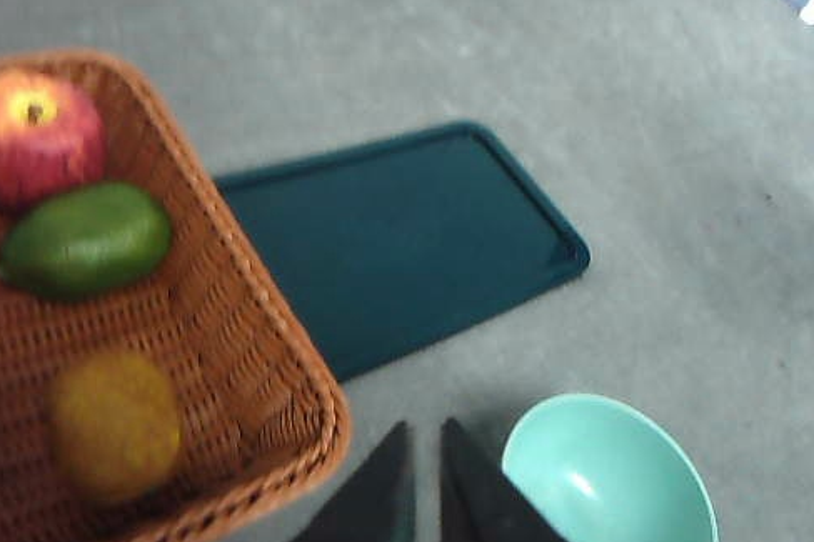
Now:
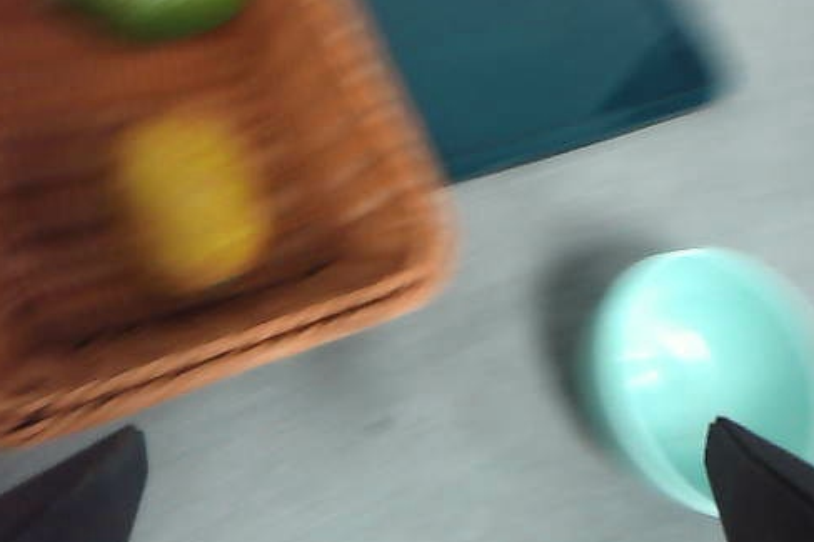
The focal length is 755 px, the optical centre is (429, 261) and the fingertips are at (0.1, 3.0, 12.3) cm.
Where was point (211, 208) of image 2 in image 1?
[133, 429]
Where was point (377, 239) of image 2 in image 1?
[283, 434]
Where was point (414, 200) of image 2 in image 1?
[312, 391]
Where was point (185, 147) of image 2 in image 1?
[111, 380]
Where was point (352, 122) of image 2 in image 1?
[256, 336]
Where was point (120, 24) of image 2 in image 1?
[55, 287]
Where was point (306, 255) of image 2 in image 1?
[218, 465]
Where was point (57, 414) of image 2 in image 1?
out of view
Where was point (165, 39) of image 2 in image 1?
[94, 294]
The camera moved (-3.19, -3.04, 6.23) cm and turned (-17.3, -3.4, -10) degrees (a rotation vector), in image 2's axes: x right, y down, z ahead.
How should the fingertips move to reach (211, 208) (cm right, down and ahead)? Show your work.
Match in image 1: (133, 429)
Lens distortion: small
With the camera's turn undone = (133, 429) rotated by (17.3, 3.4, 10) degrees = (182, 150)
Disparity in y = 150 - 208 = -58 px
Pixels from centre = 150 - 261 = -111 px
Depth = (focal length * move down - pixels from centre * move ahead) / disparity = (755 * (-3.04) - (-111) * 6.23) / (-58) = (-2295.2 - (-691.53)) / (-58) = -1603.67 / (-58) = 27.6 cm
Right of the camera = (x - centre x) * depth / focal length = (211 - 429) * 27.6 / 755 = -8.0 cm
Down from the camera = (y - centre y) * depth / focal length = (208 - 261) * 27.6 / 755 = -1.9 cm
Offset = (right, down, depth) - fingertips = (-8.0, -1.9, 27.6) - (0.1, 3.0, 12.3) = (-8.1, -4.9, 15.3) cm
Between the fingers? no
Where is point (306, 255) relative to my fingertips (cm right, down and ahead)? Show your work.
Match in image 1: (218, 465)
Lens distortion: small
With the camera's turn undone = (218, 465) rotated by (17.3, 3.4, 10) degrees = (259, 198)
Disparity in y = 198 - 255 = -57 px
Pixels from centre = 198 - 261 = -63 px
Depth = (focal length * move down - pixels from centre * move ahead) / disparity = (755 * (-3.04) - (-63) * 6.23) / (-57) = (-2295.2 - (-392.49)) / (-57) = -1902.71 / (-57) = 33.4 cm
Right of the camera = (x - centre x) * depth / focal length = (306 - 429) * 33.4 / 755 = -5.4 cm
Down from the camera = (y - centre y) * depth / focal length = (255 - 261) * 33.4 / 755 = -0.3 cm
Offset = (right, down, depth) - fingertips = (-5.4, -0.3, 33.4) - (0.1, 3.0, 12.3) = (-5.5, -3.3, 21.1) cm
Between the fingers? no
